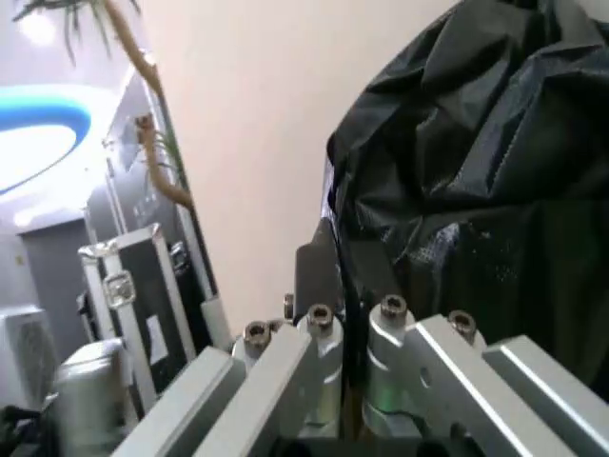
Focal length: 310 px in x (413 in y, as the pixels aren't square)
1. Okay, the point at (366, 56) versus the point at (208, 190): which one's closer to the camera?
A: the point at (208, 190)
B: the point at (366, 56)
B
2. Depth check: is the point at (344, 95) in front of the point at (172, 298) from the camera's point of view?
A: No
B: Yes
B
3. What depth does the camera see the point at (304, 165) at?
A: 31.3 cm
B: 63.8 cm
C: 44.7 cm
C
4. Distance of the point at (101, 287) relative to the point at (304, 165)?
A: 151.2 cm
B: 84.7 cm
B
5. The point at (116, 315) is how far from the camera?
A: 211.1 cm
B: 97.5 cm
B
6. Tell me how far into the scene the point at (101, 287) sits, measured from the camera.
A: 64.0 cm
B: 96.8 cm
B
